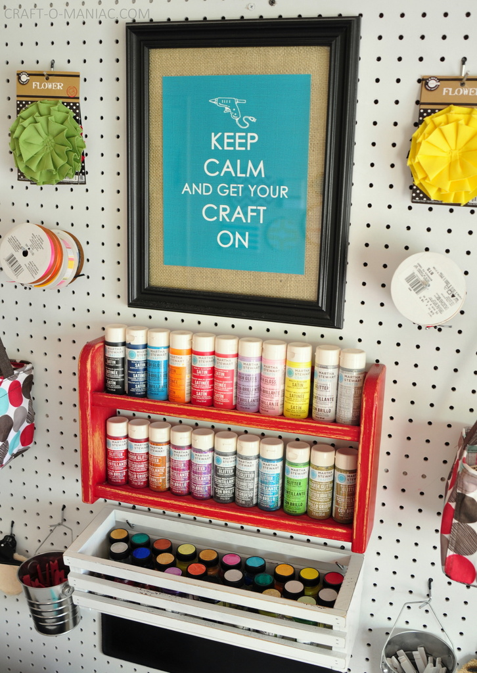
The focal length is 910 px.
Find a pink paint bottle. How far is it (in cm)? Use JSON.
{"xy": [249, 373], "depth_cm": 125.2}
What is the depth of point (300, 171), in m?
1.234
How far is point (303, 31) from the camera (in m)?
1.194
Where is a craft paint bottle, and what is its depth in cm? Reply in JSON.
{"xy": [351, 386], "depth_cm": 121.7}
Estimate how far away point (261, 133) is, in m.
1.241
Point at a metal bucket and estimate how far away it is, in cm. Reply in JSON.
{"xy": [50, 597], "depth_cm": 139.5}
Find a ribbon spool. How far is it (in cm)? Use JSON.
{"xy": [428, 288], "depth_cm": 116.2}
